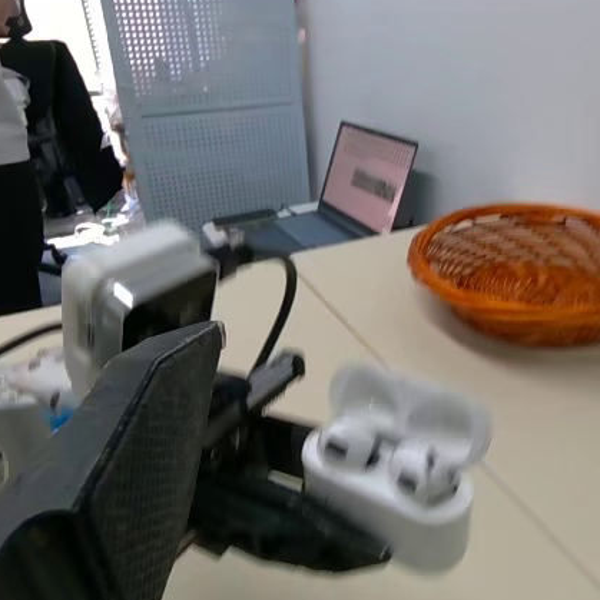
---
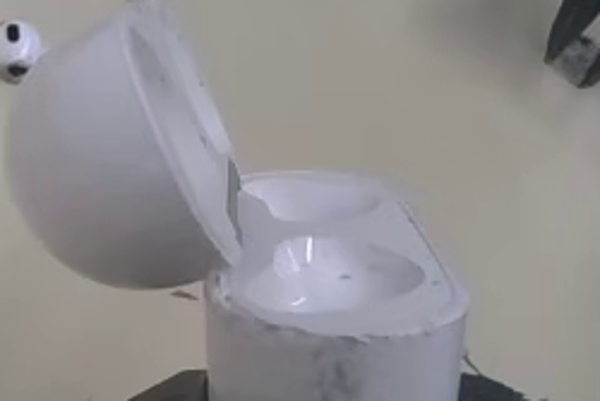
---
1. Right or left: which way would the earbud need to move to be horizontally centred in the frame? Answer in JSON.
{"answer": "right"}
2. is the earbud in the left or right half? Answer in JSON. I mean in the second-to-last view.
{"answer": "right"}
